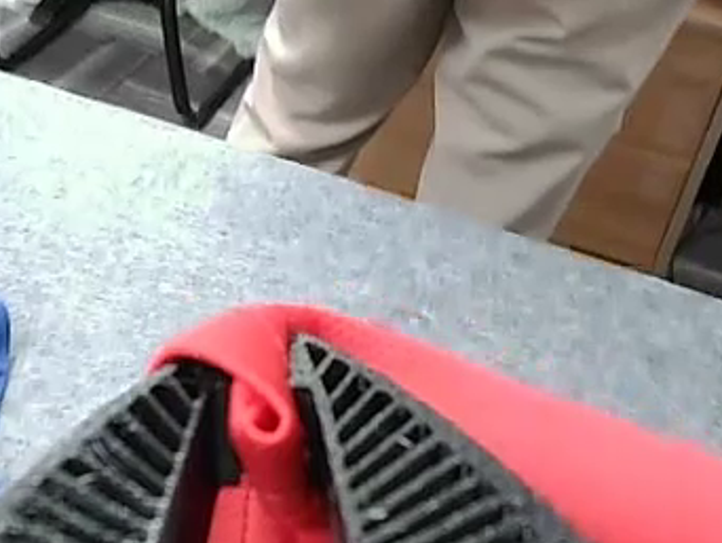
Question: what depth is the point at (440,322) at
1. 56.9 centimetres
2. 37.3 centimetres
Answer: 1

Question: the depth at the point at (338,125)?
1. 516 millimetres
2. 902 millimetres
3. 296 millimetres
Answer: 2

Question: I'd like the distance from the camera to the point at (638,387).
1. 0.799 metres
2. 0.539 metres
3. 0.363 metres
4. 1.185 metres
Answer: 2

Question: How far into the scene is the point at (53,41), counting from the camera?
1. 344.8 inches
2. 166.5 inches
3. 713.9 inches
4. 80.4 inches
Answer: 4

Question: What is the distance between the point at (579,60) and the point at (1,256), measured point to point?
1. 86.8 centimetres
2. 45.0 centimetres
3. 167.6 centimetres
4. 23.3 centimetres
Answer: 2

